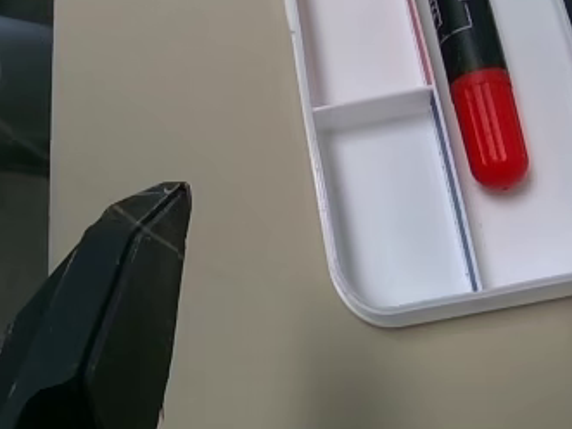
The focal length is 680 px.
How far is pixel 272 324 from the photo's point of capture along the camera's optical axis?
195mm

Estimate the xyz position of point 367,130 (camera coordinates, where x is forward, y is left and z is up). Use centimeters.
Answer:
(20.3, -2.5, 2.5)

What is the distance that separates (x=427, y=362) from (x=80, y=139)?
0.422ft

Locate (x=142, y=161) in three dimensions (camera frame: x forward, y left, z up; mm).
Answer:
(217, 45, 17)

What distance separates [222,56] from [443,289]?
0.104m

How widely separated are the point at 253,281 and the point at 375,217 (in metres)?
0.040

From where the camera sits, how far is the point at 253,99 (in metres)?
0.217

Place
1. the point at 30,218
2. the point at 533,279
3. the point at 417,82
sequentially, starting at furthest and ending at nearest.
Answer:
the point at 30,218
the point at 417,82
the point at 533,279

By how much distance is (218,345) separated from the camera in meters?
0.196

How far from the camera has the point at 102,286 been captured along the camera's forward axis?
0.089 metres

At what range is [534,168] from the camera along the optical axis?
18.8 centimetres

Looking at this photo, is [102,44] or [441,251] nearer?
[441,251]

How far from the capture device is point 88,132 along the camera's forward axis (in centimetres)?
22.4

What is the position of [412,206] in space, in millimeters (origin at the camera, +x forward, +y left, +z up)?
(193, -36, 2)

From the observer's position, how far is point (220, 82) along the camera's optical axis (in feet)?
0.723

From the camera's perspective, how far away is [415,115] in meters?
0.202

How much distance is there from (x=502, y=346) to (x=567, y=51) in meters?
0.090

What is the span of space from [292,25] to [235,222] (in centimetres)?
6.6

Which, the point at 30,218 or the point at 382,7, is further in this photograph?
the point at 30,218

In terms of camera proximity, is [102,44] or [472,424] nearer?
[472,424]

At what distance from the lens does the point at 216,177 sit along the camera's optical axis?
0.211 m

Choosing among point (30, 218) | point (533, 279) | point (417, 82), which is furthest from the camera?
point (30, 218)

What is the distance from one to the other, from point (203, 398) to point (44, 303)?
11.2 cm
